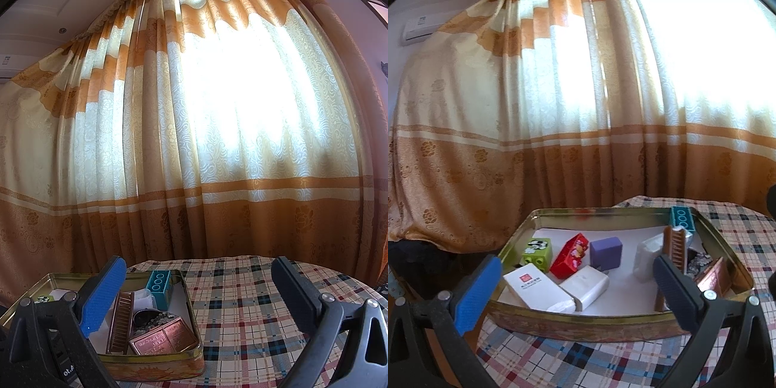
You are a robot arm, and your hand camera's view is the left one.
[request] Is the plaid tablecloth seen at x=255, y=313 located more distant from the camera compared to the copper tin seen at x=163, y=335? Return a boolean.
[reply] True
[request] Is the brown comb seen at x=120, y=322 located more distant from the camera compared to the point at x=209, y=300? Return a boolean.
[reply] False
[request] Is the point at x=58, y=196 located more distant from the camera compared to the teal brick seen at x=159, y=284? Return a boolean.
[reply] True
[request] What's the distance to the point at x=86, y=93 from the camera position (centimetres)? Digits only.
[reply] 103.8
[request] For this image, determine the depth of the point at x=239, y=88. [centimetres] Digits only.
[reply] 53.1
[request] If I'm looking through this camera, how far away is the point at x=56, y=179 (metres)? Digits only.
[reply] 0.991
